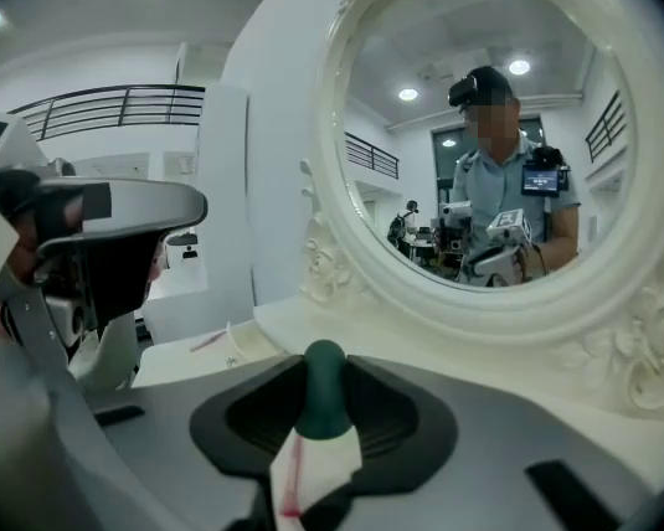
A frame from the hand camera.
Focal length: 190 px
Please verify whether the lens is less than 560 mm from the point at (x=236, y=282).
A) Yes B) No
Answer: B
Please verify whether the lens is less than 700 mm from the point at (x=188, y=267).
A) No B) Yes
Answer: A
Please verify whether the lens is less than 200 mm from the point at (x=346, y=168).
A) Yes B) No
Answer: B
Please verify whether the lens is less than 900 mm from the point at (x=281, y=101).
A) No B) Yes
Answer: B
